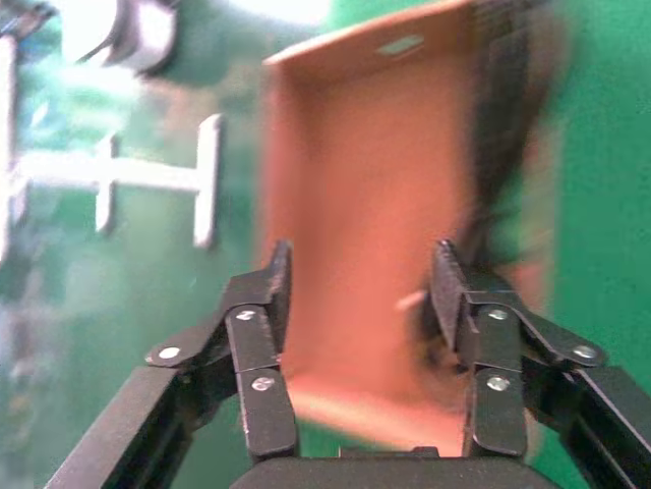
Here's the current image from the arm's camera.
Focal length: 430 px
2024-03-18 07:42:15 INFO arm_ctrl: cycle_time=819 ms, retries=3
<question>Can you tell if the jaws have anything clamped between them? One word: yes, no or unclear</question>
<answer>Unclear</answer>
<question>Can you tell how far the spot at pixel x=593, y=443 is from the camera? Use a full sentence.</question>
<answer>The spot at pixel x=593, y=443 has a depth from the camera of 9.1 cm.</answer>
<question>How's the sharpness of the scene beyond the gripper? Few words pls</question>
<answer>Blurry, looks like motion blur</answer>
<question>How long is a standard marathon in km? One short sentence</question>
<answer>A standard marathon is 42.195 km long.</answer>
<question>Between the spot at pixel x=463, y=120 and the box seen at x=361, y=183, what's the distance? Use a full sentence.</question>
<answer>The distance of the spot at pixel x=463, y=120 from the box seen at x=361, y=183 is about 8.4 cm.</answer>
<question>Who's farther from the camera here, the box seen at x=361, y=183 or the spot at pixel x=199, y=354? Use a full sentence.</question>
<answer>When the box seen at x=361, y=183 and the spot at pixel x=199, y=354 are compared by camera distance, the farther is the box seen at x=361, y=183.</answer>
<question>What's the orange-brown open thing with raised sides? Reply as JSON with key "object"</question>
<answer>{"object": "open box"}</answer>
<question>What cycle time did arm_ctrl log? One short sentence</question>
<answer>The logged cycle time was 819 ms.</answer>
